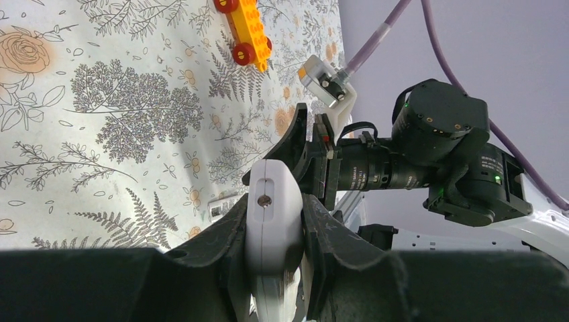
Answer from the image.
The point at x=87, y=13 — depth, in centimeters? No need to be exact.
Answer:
23
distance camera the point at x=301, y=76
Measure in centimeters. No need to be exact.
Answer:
25
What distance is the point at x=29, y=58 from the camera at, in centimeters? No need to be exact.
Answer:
20
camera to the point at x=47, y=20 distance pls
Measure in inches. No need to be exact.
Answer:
8
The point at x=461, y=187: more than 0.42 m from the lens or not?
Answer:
no
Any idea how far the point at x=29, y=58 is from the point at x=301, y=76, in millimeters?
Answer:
199
